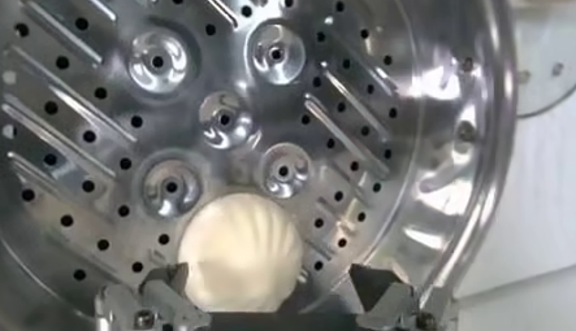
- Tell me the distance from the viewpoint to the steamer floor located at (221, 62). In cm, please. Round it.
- approx. 25 cm
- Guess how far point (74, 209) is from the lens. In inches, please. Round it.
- approx. 9 in
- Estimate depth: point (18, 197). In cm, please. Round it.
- approx. 22 cm
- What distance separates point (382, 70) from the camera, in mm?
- approx. 295 mm
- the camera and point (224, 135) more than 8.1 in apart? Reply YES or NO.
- YES
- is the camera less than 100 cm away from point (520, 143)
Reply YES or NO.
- YES
